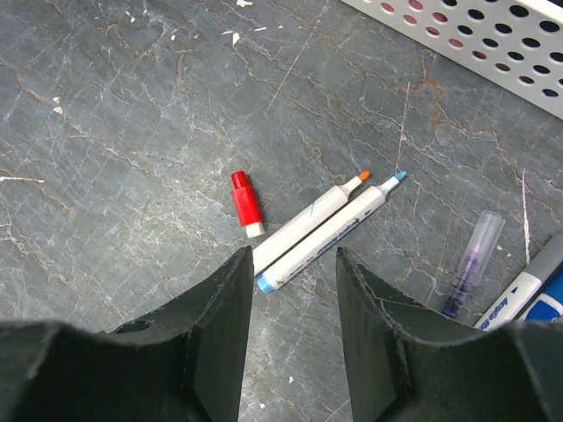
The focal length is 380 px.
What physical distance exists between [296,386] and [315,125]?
16.3 cm

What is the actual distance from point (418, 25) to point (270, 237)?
0.153 metres

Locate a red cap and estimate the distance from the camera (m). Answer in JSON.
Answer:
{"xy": [247, 204], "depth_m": 0.229}

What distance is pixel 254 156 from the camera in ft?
0.800

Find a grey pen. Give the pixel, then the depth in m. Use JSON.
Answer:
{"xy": [530, 280], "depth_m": 0.212}

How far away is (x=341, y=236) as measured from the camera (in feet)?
0.751

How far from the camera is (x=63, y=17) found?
26.4 centimetres

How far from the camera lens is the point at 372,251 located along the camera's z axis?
23.2cm

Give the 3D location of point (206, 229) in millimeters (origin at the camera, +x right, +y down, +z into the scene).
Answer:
(-48, 12, 244)

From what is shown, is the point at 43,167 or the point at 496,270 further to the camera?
the point at 43,167

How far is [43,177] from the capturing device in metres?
0.258

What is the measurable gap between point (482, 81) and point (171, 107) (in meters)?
0.199

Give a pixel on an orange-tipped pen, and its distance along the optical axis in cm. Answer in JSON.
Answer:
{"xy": [307, 224], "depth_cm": 22.8}

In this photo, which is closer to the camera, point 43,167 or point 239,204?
point 239,204

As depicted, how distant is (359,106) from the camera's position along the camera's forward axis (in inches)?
9.39

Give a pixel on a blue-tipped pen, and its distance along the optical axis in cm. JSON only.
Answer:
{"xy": [331, 236], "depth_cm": 22.4}

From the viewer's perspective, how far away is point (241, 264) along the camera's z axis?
0.396 ft

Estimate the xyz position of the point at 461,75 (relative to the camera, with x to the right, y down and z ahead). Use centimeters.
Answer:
(11.3, -8.5, 23.3)

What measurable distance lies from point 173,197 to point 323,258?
10.3 cm

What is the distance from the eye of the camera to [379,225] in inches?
9.16

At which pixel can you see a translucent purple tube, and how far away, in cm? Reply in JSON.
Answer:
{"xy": [472, 259], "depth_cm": 21.8}
